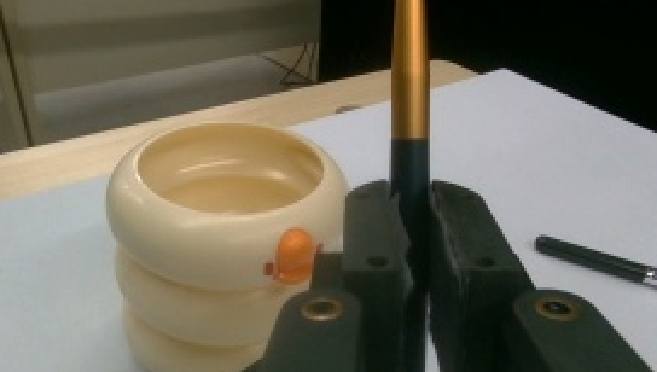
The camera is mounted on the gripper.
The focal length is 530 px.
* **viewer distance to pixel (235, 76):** 200.8 centimetres
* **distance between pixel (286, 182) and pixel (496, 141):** 30.2 centimetres
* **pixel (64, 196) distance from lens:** 35.6 centimetres
